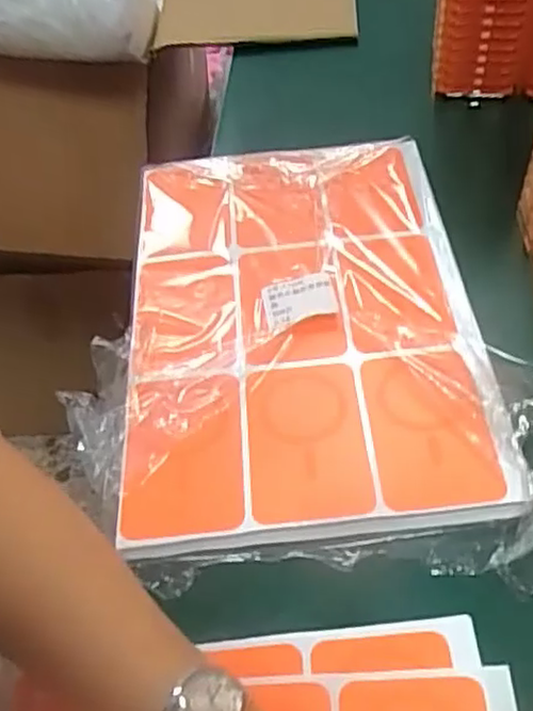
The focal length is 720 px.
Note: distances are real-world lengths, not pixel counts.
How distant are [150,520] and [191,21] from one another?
1008mm

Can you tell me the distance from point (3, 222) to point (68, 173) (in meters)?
0.103

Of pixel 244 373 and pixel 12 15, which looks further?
pixel 12 15

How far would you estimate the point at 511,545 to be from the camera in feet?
1.250

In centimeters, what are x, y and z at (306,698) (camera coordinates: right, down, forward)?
(2.0, 16.7, 34.5)

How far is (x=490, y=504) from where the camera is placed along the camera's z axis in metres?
0.395

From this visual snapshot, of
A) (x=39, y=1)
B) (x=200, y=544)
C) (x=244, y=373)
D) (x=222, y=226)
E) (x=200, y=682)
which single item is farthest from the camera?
(x=39, y=1)

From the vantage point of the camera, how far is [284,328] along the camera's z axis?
1.581ft

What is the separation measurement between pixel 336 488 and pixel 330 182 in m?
0.281

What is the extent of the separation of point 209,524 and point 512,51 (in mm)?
509

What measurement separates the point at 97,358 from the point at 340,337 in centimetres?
16.5

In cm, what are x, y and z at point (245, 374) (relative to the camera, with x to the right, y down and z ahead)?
(-1.3, 1.2, 46.1)

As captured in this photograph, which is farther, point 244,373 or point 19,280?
point 19,280

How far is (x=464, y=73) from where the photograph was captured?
669 millimetres

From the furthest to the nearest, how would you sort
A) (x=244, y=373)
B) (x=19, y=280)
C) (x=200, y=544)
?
(x=19, y=280) > (x=244, y=373) > (x=200, y=544)

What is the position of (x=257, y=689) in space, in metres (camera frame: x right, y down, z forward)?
(-0.004, 0.163, 0.348)

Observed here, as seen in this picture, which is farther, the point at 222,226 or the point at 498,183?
the point at 498,183

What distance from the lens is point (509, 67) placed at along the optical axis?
2.141 feet

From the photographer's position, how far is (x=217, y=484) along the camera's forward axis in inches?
16.22

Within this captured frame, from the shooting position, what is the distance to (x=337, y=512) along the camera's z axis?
15.56 inches

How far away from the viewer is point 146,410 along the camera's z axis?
449mm

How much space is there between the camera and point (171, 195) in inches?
23.32

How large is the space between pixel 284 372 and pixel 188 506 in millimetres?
110
